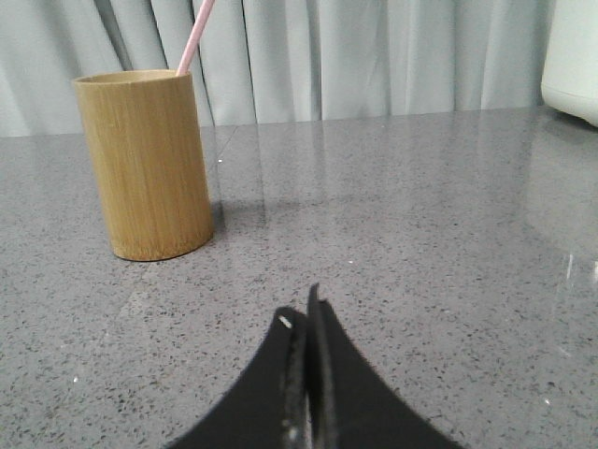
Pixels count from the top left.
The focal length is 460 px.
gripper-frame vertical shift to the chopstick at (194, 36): 2.9 inches up.
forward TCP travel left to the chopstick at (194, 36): 9.9 inches.
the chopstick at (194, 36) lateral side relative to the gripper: Left.
